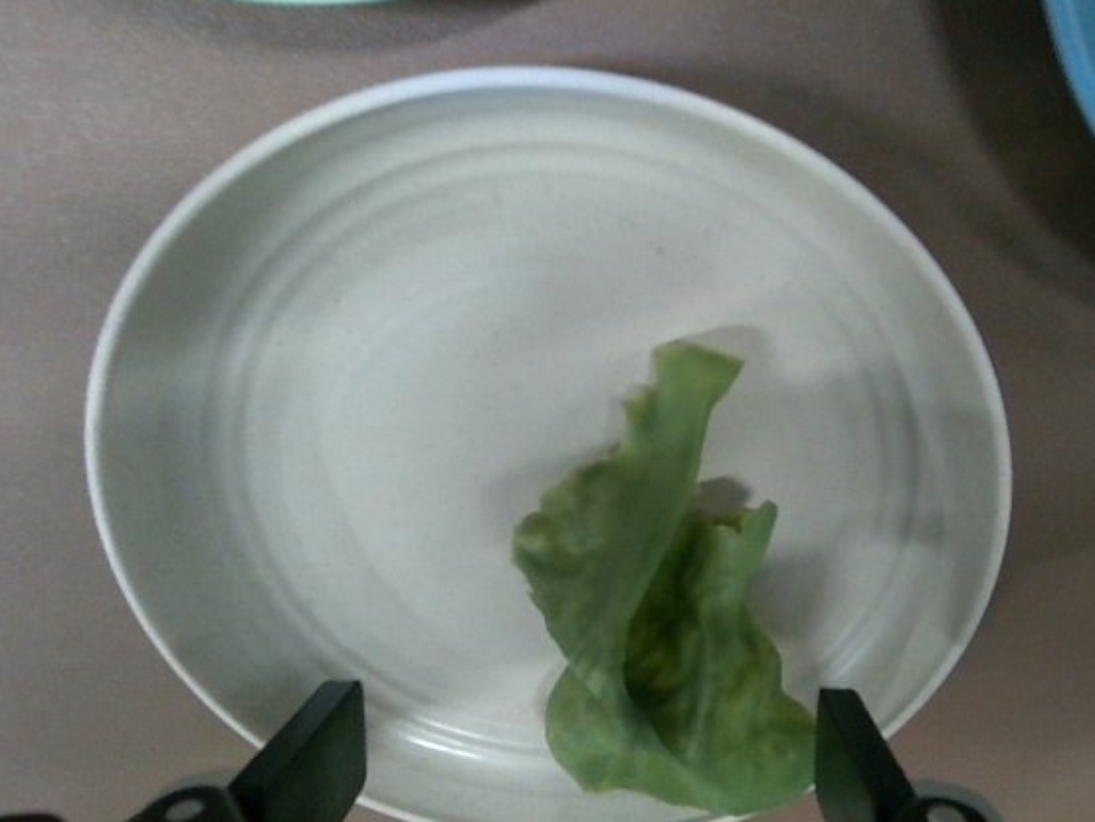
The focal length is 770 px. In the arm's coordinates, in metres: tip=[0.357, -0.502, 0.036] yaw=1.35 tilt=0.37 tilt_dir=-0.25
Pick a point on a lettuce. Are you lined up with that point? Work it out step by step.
Lettuce: pixel (664, 634)
Where the gripper would land: (591, 723)
Error right in the image ≈ 0.016 m
Error up in the image ≈ 0.016 m
Image right, in the arm's axes = (cos(yaw), sin(yaw)) = (cos(1.35), sin(1.35)) = (0.219, 0.976)
Image up, in the arm's axes = (-sin(yaw), cos(yaw)) = (-0.976, 0.219)
Move = error right × image right + error up × image up = 0.016 × (0.219, 0.976) + 0.016 × (-0.976, 0.219) = (-0.012, 0.019) m
Goal = tip + move = (0.357, -0.502) + (-0.012, 0.019) = (0.345, -0.483) m
Distance to move = √((-0.012)² + 0.019²) = 0.022 m
Lined up (within 0.02 m)? 0.022 ≥ 0.02, so no
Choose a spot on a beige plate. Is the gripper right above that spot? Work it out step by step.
Beige plate: pixel (298, 387)
Where the gripper would land: (591, 723)
Error right in the image ≈ -0.066 m
Error up in the image ≈ 0.063 m
Image right, in the arm's axes = (cos(yaw), sin(yaw)) = (cos(1.35), sin(1.35)) = (0.219, 0.976)
Image up, in the arm's axes = (-sin(yaw), cos(yaw)) = (-0.976, 0.219)
Move = error right × image right + error up × image up = -0.066 × (0.219, 0.976) + 0.063 × (-0.976, 0.219) = (-0.076, -0.051) m
Goal = tip + move = (0.357, -0.502) + (-0.076, -0.051) = (0.281, -0.553) m
Distance to move = √((-0.076)² + (-0.051)²) = 0.092 m
Lined up (within 0.02 m)? 0.092 ≥ 0.02, so no
